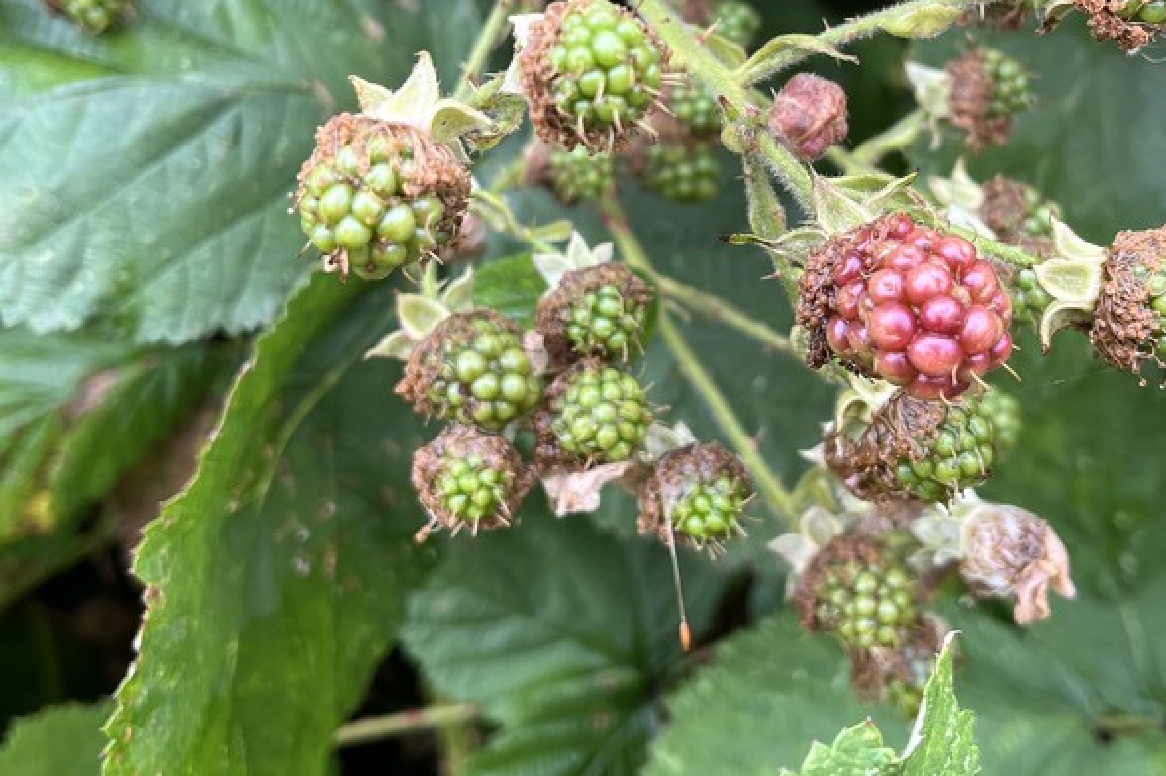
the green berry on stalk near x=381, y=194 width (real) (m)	0.013
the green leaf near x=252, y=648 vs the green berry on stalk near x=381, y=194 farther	green leaf
